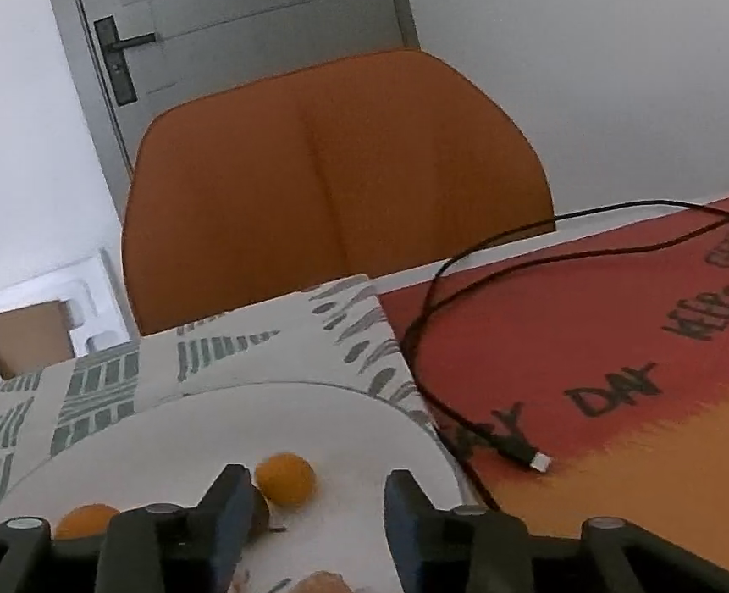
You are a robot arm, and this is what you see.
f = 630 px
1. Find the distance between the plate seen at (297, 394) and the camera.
0.281 meters
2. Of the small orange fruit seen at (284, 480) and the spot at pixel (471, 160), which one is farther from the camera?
the spot at pixel (471, 160)
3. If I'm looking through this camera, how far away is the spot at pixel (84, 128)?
1.489 meters
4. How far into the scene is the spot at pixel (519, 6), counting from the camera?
1.073 meters
